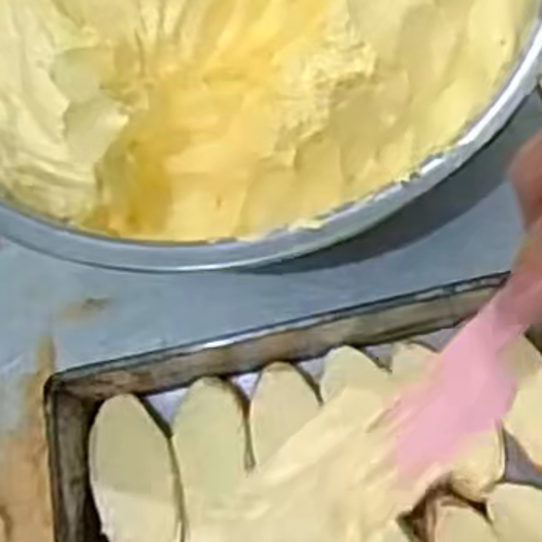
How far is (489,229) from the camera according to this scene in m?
0.565

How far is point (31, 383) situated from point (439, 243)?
0.806ft

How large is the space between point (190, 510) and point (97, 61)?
0.238 m

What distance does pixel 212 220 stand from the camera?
55.5 cm

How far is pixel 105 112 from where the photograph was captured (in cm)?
48.7

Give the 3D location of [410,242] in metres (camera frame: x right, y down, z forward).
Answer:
(0.083, -0.017, 0.570)

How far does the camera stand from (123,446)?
0.543m

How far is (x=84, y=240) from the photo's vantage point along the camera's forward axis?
17.64 inches

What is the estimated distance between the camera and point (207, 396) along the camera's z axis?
548mm

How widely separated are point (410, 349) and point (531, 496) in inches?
3.84

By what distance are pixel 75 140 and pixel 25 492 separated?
20.3 cm

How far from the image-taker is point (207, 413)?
546 millimetres

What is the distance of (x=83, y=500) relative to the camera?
514mm

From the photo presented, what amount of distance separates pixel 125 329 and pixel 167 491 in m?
0.099

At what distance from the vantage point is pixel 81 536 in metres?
0.508

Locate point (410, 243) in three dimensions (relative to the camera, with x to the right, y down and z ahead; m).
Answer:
(0.083, -0.016, 0.570)

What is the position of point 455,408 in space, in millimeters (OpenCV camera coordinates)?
(54, 40, 285)

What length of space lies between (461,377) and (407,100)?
284 millimetres
